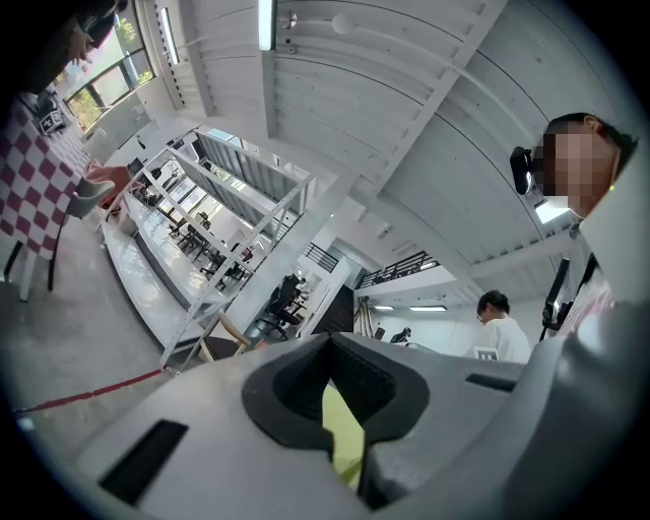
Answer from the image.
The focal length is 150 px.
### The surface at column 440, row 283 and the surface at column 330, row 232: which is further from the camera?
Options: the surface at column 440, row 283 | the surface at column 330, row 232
the surface at column 330, row 232

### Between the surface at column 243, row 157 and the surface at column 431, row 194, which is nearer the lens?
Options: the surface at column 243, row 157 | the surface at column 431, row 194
the surface at column 243, row 157

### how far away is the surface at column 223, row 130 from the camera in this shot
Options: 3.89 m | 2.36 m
2.36 m

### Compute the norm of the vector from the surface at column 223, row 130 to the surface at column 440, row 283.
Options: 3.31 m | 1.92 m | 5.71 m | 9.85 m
5.71 m

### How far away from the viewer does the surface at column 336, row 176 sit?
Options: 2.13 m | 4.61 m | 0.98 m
2.13 m

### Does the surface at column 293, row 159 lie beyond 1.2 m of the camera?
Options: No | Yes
Yes

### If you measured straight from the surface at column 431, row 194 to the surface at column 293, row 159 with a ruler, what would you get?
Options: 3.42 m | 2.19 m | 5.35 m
2.19 m

